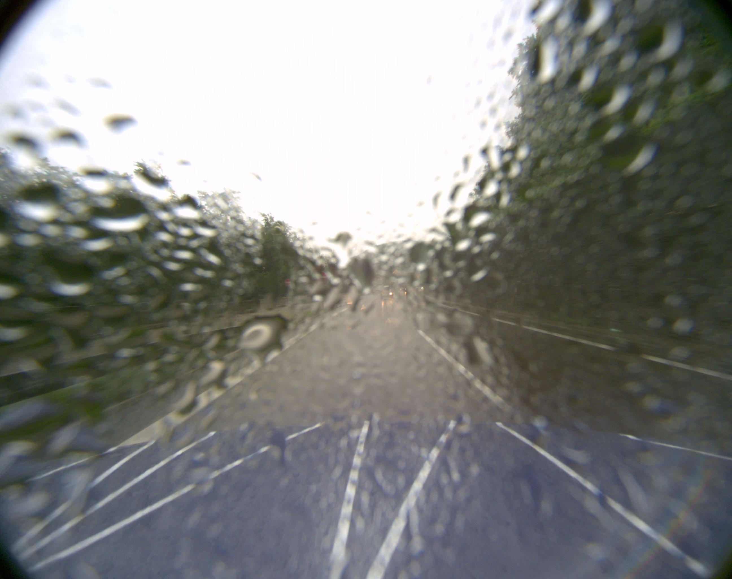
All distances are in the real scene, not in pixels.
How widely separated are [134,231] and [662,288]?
25.9 m

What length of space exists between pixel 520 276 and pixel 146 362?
14875 mm

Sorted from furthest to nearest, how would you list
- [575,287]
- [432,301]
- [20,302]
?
[432,301] → [20,302] → [575,287]

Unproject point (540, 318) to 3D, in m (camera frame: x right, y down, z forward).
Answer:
(7.27, 1.10, 10.77)

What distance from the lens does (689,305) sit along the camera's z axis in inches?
233

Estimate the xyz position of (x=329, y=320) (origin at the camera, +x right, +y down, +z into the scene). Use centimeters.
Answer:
(-199, 148, 1349)

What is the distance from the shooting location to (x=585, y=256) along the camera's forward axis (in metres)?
9.33

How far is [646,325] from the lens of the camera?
6734 mm

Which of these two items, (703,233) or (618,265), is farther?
(618,265)

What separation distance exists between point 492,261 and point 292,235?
4249 cm

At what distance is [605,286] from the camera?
26.9 ft

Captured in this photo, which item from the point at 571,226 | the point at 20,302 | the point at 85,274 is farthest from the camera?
the point at 85,274

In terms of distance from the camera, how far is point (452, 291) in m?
26.5

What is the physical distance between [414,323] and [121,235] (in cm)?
2037

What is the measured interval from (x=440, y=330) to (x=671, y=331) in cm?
581

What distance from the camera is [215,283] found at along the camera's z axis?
25.3 meters

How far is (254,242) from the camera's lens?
4014 centimetres

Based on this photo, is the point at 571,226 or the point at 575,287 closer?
the point at 575,287

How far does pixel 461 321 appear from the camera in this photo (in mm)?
12156

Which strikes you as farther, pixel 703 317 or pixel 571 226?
pixel 571 226

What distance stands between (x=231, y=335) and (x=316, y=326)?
5224mm

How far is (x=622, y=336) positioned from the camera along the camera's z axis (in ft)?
23.6

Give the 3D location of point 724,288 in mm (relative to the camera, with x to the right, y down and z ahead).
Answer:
(7458, -82, 5367)
